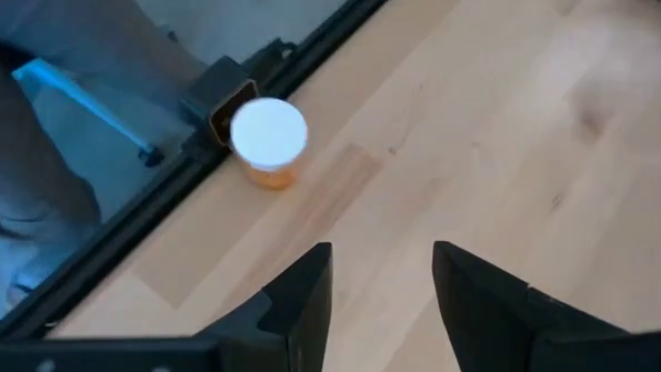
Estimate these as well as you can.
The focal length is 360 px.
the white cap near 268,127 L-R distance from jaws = 64 millimeters to the left
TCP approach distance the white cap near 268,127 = 130 millimeters
